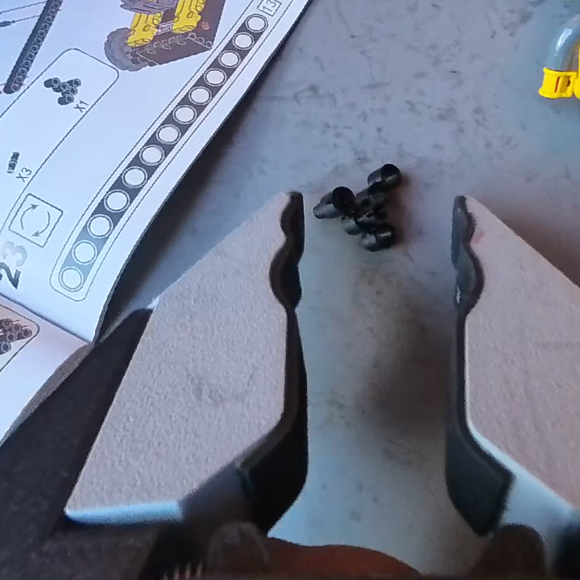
[request] Give the depth of the open instruction booklet @ (18, 61) relative to the camera.
(A) 169 mm
(B) 255 mm
[reply] (A) 169 mm
[request] Depth reading at the grey table @ (432, 40)?
(A) 256 mm
(B) 165 mm
[reply] (B) 165 mm
[request] Compute the depth of point (472, 12) in camera coordinates.
(A) 86 mm
(B) 165 mm
[reply] (B) 165 mm
[request] For point (286, 208) and point (492, 393), whose distance to the camera is larger?
(A) point (492, 393)
(B) point (286, 208)
[reply] (B) point (286, 208)
[request] is point (468, 257) closer than 170 mm to the camera
(A) No
(B) Yes
[reply] (B) Yes
[request] Point (49, 547) is how far from the camera?
(A) 120 mm
(B) 67 mm
(C) 215 mm
[reply] (B) 67 mm
[request] Let me check the distance from the grey table @ (432, 40) to point (497, 264).
(A) 163 mm
(B) 66 mm
(C) 103 mm
(D) 42 mm
[reply] (C) 103 mm
[request] I'm wondering how far the open instruction booklet @ (18, 61) is from point (468, 257).
(A) 145 mm
(B) 501 mm
(C) 270 mm
[reply] (A) 145 mm
